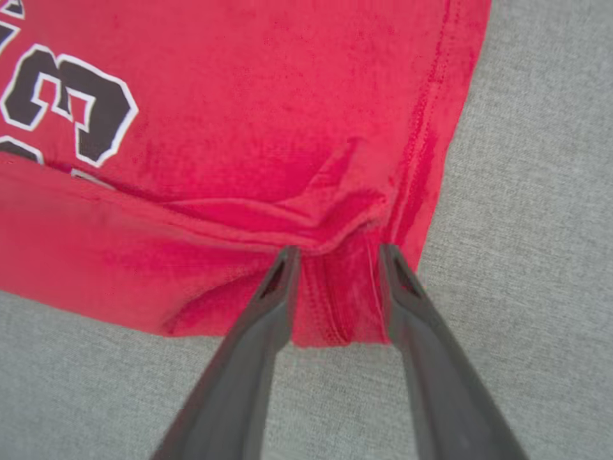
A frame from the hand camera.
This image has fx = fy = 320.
> What is the distance between pixel column 524, row 368 and pixel column 248, row 255, measured point to point? Use inches.
Approximately 5.1 inches
> Next: pixel column 524, row 368 or pixel column 96, row 126, which is closer to the camera?
Pixel column 524, row 368
> whether pixel column 589, row 289 is farther from the viewer than pixel column 75, row 260
Nope
